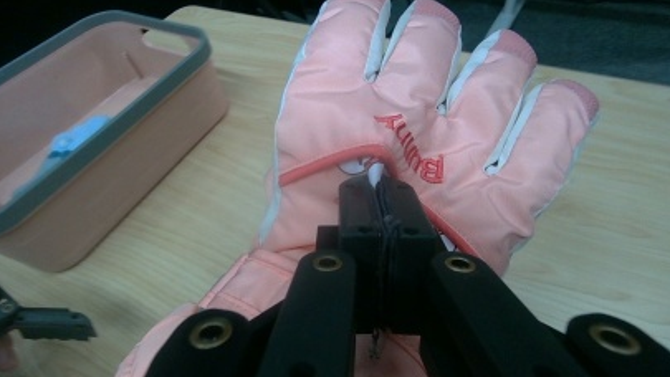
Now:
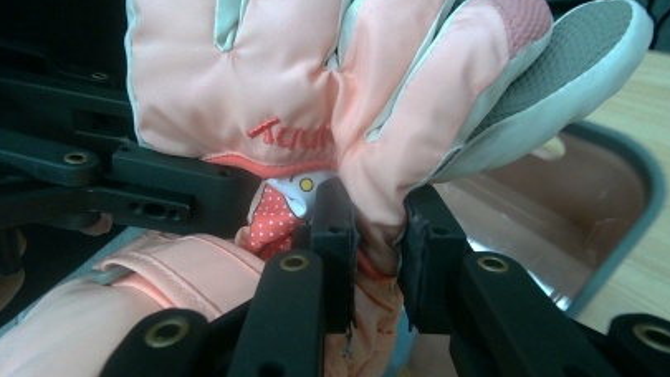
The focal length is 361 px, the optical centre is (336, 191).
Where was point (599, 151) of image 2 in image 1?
[194, 39]
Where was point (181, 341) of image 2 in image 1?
on the gripper
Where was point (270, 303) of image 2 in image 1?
on the gripper
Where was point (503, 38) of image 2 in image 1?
moved
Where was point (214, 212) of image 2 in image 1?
moved
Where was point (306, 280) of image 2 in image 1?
on the gripper
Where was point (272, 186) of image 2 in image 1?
out of view
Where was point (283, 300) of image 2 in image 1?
on the gripper
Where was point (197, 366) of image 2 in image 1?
on the gripper
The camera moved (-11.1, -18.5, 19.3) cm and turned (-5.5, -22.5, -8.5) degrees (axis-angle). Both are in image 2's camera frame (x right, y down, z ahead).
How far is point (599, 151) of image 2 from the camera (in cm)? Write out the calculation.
Match in image 1: (194, 39)
Lens distortion: small
Without the rotation = (194, 39) rotated by (5.5, 22.5, 8.5) degrees = (365, -2)
Shift in x = 365 - 599 = -234 px
Pixels from centre = 365 - 336 = 29 px
Depth = (focal length * move right - pixels from centre * move ahead) / shift = (361 * (-11.1) - 29 * 19.3) / (-234) = (-4007.1 - 559.7) / (-234) = -4566.8 / (-234) = 19.5 cm
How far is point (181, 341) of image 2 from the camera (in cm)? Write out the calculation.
Match in image 1: it moves with the camera, so can't triangulate
Depth: about 5.2 cm
